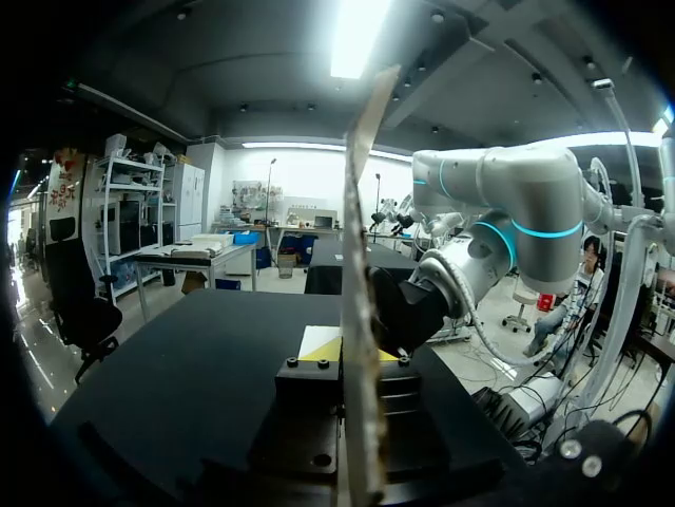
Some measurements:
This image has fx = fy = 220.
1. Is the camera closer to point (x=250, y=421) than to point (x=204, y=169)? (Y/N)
Y
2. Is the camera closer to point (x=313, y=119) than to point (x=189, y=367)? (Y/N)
N
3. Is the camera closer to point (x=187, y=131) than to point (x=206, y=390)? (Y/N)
N
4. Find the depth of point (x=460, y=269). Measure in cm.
roughly 25.4 cm
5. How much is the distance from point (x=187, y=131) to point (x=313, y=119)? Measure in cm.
roughly 257.0 cm
